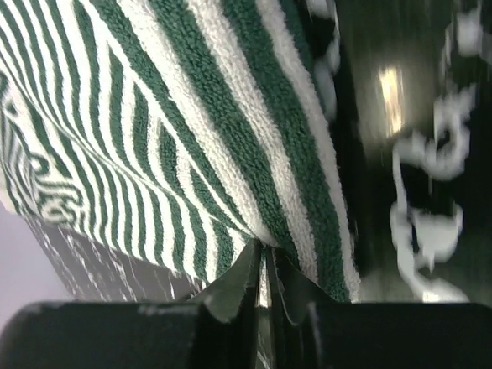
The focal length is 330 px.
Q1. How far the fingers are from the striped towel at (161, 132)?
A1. 76 mm

